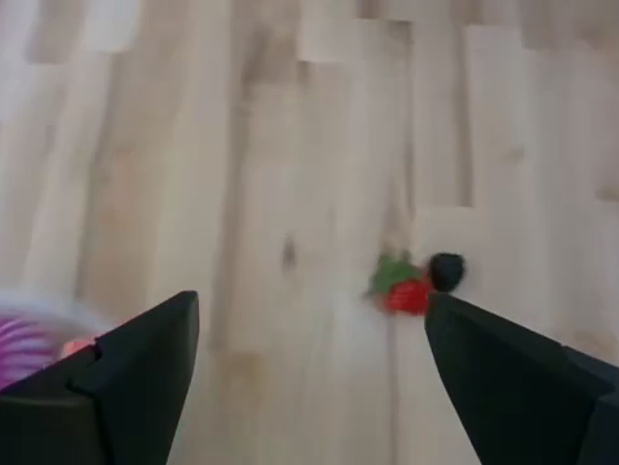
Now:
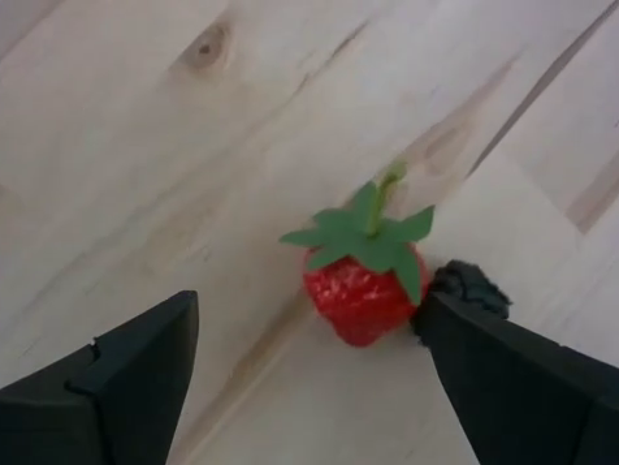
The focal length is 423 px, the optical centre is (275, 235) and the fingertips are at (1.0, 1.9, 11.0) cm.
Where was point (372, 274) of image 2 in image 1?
[404, 283]
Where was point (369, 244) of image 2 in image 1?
[395, 276]
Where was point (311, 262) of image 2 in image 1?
[382, 296]
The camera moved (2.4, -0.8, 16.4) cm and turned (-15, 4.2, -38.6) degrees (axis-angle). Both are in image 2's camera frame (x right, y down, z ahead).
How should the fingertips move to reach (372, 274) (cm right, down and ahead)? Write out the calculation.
Match in image 1: (404, 283)
Lens distortion: small
Corrected for the turn = (404, 283) rotated by (15, -4.2, 38.6) degrees = (350, 238)
Shift in y = 238 - 274 = -36 px
Pixels from centre = 238 - 235 = 3 px
Depth = (focal length · move down - pixels from centre · move ahead) / shift = (423 · (-0.8) - 3 · 16.4) / (-36) = (-338.4 - 49.2) / (-36) = -387.6 / (-36) = 10.8 cm
Right of the camera = (x - centre x) · depth / focal length = (372 - 275) · 10.8 / 423 = 2.5 cm
Down from the camera = (y - centre y) · depth / focal length = (274 - 235) · 10.8 / 423 = 1.0 cm
From the fingertips = (right, down, depth) - fingertips = (2.5, 1.0, 10.8) - (1.0, 1.9, 11.0) = (1.5, -0.9, -0.2) cm
Would closing now pinch that exact spot? yes
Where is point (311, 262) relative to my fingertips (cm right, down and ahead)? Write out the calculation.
Match in image 1: (382, 296)
Lens distortion: small
Corrected for the turn = (382, 296) rotated by (15, -4.2, 38.6) degrees = (326, 234)
Shift in y = 234 - 262 = -28 px
Pixels from centre = 234 - 235 = -1 px
Depth = (focal length · move down - pixels from centre · move ahead) / shift = (423 · (-0.8) - (-1) · 16.4) / (-28) = (-338.4 - (-16.4)) / (-28) = -322 / (-28) = 11.5 cm
Right of the camera = (x - centre x) · depth / focal length = (311 - 275) · 11.5 / 423 = 1.0 cm
Down from the camera = (y - centre y) · depth / focal length = (262 - 235) · 11.5 / 423 = 0.7 cm
From the fingertips = (right, down, depth) - fingertips = (1.0, 0.7, 11.5) - (1.0, 1.9, 11.0) = (0.0, -1.2, 0.5) cm
Would closing now pinch that exact spot? maybe
